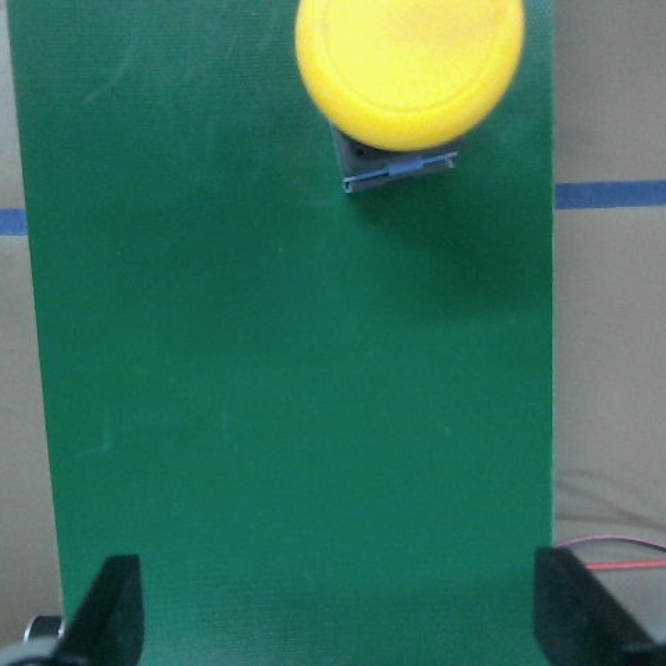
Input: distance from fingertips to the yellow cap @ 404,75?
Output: 11.3 cm.
